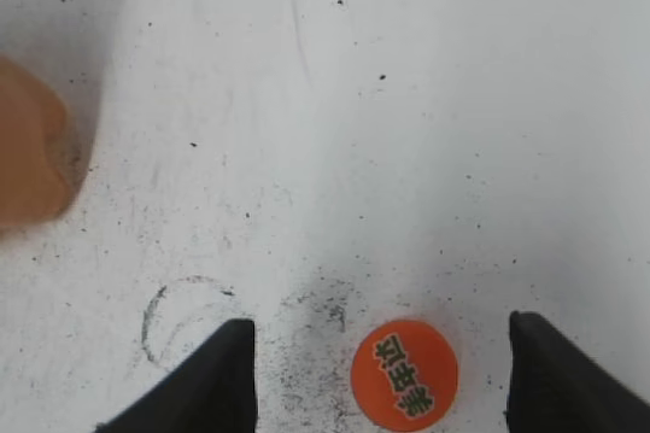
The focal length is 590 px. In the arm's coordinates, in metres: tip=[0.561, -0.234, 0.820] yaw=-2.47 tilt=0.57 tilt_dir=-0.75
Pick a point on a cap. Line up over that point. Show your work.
Cap: at (404, 376)
Spot straight below the gripper: (393, 356)
Error right in the picture ≈ 0.002 m
Error up in the picture ≈ -0.005 m
Picture right, in the arm's axes = (cos(yaw), sin(yaw)) = (cos(-2.47), sin(-2.47)) = (-0.783, -0.622)
Picture up, in the arm's axes = (-sin(yaw), cos(yaw)) = (0.622, -0.783)
Move = error right × picture right + error up × picture up = 0.002 × (-0.783, -0.622) + (-0.005) × (0.622, -0.783) = (-0.005, 0.003) m
Target = tip + move = (0.561, -0.234) + (-0.005, 0.003) = (0.556, -0.231) m
Distance to move = √((-0.005)² + 0.003²) = 0.006 m
Lined up already (within 0.02 m)? 0.006 < 0.02, so yes
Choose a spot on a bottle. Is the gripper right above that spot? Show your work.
Bottle: at (30, 156)
Spot straight below the gripper: (393, 356)
Error right in the picture ≈ -0.094 m
Error up in the picture ≈ 0.053 m
Picture right, in the arm's axes = (cos(yaw), sin(yaw)) = (cos(-2.47), sin(-2.47)) = (-0.783, -0.622)
Picture up, in the arm's axes = (-sin(yaw), cos(yaw)) = (0.622, -0.783)
Move = error right × picture right + error up × picture up = -0.094 × (-0.783, -0.622) + 0.053 × (0.622, -0.783) = (0.107, 0.017) m
Target = tip + move = (0.561, -0.234) + (0.107, 0.017) = (0.668, -0.217) m
Distance to move = √(0.107² + 0.017²) = 0.108 m
Lined up (within 0.02 m)? 0.108 ≥ 0.02, so no
